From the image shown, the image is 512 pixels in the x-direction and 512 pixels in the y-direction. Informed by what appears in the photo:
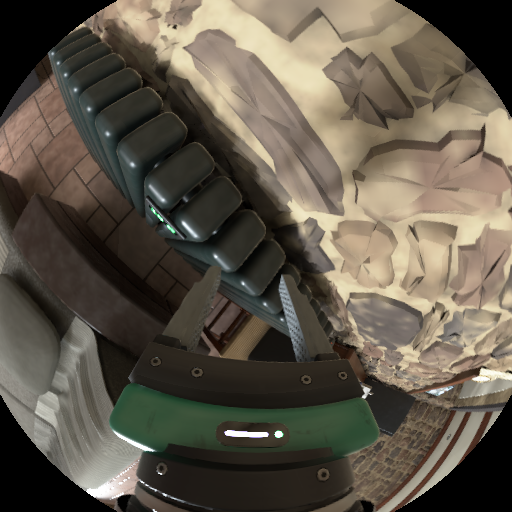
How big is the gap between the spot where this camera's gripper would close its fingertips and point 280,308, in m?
0.158

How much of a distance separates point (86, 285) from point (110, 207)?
1.818 ft

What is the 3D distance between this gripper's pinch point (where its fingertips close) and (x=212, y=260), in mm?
91

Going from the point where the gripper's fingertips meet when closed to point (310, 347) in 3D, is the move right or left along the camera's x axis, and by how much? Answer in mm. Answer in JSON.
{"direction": "right", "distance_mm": 33}

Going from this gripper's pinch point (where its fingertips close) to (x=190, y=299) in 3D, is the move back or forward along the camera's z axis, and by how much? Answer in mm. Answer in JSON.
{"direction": "back", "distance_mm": 64}

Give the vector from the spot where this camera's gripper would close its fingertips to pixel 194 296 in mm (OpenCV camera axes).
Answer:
(-35, 5, -60)

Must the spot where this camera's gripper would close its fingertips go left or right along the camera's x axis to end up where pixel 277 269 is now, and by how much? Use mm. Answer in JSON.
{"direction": "right", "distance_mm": 40}

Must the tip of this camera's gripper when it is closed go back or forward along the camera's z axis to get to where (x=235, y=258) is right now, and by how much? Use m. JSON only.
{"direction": "forward", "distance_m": 0.069}

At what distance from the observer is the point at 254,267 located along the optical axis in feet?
0.852

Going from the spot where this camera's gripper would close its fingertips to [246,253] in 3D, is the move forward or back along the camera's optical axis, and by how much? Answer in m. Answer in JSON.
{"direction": "forward", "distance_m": 0.080}

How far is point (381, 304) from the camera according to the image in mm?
292

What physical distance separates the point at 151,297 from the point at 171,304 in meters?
0.222

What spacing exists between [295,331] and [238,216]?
0.606 feet

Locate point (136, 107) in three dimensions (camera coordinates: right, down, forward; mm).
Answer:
(-148, -184, 124)

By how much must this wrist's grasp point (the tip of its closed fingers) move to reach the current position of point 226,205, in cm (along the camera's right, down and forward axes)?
(-3.3, -8.7, 5.2)

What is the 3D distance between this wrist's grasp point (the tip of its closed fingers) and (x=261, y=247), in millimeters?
115

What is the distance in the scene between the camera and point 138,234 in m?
0.829

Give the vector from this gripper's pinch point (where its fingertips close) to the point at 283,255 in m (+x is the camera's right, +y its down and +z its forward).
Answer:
(0.051, -0.022, 0.122)

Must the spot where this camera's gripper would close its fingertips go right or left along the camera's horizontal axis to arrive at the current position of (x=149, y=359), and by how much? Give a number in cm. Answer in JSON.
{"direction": "left", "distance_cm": 3.2}

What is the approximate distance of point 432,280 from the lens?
0.154 m
